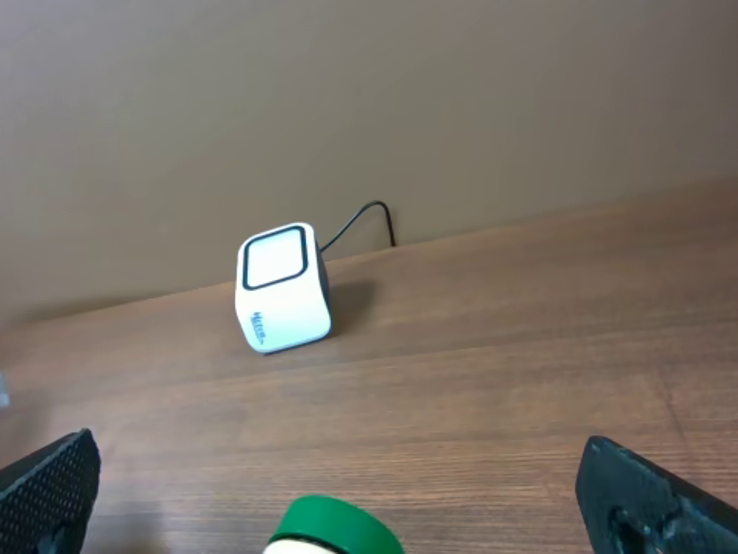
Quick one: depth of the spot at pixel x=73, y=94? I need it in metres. 0.611
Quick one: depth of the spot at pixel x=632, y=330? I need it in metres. 0.384
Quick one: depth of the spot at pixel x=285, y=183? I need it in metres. 0.627
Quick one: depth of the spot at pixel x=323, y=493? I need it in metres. 0.329
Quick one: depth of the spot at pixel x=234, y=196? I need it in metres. 0.647
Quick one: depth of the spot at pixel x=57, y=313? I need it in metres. 0.810
